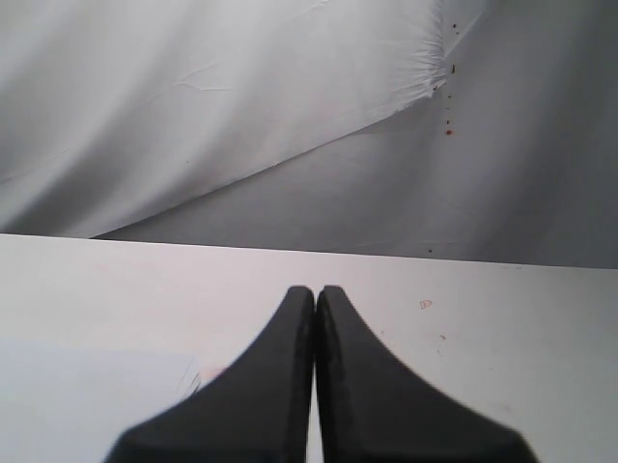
| depth at point column 351, row 146 (cm) | 94.2 |
| camera depth of point column 445, row 75 (cm) | 88.0 |
| measured depth of point column 151, row 130 (cm) | 97.3 |
